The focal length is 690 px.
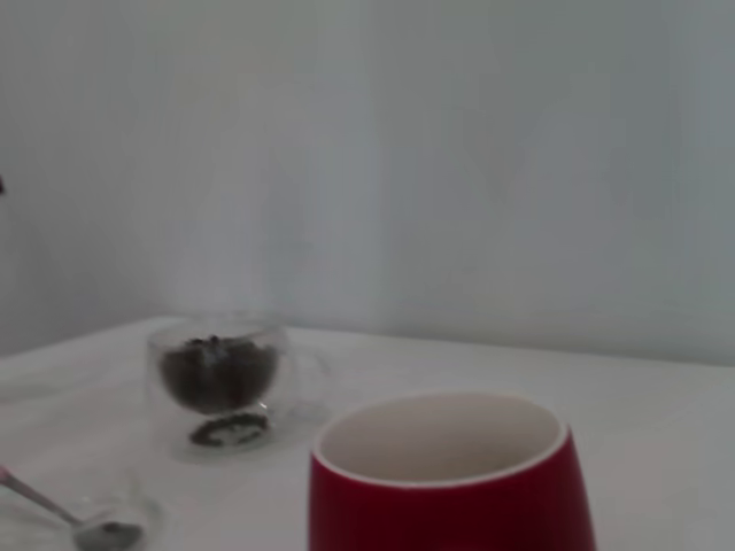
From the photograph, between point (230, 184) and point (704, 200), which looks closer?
point (704, 200)

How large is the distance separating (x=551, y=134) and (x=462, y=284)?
0.159 meters

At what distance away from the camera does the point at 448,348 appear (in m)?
0.642

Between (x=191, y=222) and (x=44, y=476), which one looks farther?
(x=191, y=222)

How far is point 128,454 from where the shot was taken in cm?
48.0

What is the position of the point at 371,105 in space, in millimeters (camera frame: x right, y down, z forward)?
(-3, -159, 643)

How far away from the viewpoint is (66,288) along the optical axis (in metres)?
1.015

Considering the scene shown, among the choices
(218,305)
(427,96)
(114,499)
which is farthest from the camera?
(218,305)

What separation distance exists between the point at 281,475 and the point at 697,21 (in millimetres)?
410

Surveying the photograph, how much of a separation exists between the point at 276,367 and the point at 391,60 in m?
0.304

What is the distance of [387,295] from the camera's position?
69.3 cm

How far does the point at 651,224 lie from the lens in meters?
0.538

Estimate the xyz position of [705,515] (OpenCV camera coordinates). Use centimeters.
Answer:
(15.8, 11.4, 33.5)

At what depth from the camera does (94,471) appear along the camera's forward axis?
45.9 centimetres

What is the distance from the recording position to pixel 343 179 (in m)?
0.684

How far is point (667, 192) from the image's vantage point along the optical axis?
1.725 ft

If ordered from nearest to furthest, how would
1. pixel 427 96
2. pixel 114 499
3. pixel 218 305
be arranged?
pixel 114 499 → pixel 427 96 → pixel 218 305

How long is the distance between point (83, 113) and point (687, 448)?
0.785 meters

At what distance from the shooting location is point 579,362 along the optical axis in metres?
0.569

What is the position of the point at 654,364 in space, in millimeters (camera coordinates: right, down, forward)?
(217, 68, 545)

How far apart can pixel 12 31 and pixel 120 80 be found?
21.3cm

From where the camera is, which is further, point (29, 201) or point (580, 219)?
point (29, 201)

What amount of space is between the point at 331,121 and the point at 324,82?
0.037 metres
